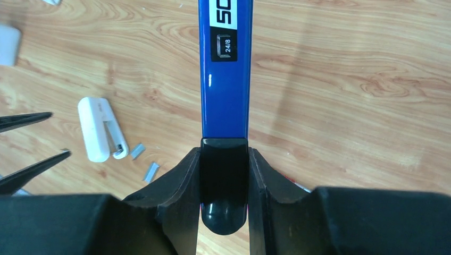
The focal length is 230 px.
<question>The small black label width? Report lengths in cm.</question>
<answer>It's about 1.3 cm across.</answer>
